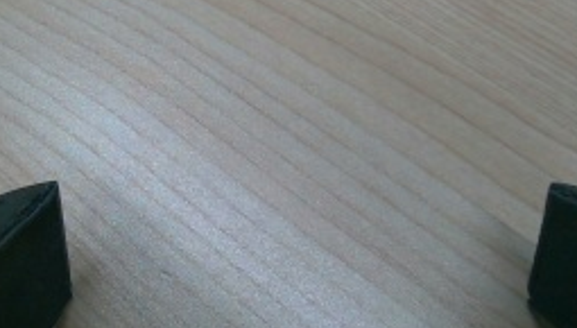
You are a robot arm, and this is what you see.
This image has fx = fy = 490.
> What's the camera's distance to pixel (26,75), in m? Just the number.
0.117
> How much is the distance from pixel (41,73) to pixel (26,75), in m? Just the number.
0.004
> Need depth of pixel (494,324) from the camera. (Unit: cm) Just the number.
9.8
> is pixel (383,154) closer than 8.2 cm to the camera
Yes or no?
no
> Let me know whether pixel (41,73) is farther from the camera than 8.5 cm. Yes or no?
yes
